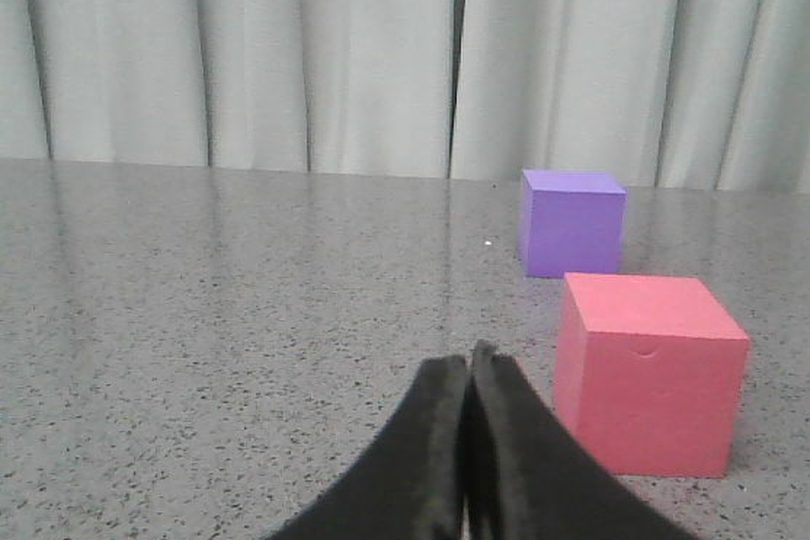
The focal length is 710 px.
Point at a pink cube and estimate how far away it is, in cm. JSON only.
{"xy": [650, 351], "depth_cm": 26.1}
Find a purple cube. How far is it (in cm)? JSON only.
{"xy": [570, 208], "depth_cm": 45.9}
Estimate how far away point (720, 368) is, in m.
0.262
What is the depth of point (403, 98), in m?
0.714
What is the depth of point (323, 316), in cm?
40.0
